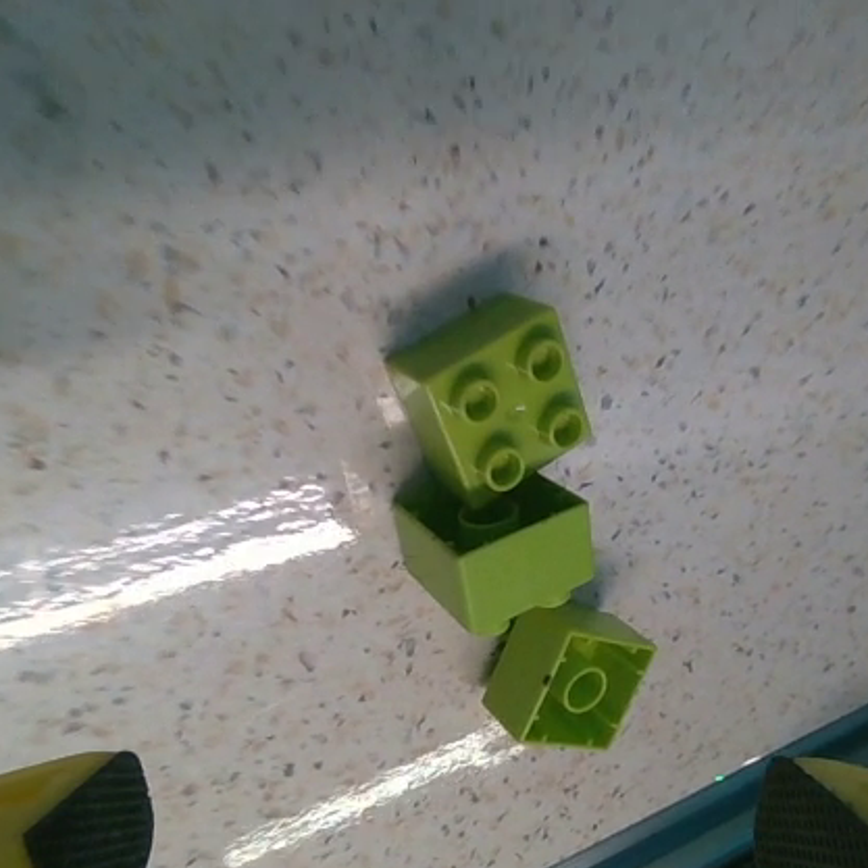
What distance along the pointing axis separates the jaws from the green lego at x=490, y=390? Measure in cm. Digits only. 8.2
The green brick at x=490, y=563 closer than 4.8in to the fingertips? Yes.
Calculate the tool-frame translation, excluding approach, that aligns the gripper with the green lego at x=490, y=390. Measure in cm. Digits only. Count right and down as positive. [0.7, -2.0]
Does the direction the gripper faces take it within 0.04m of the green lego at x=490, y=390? Yes.
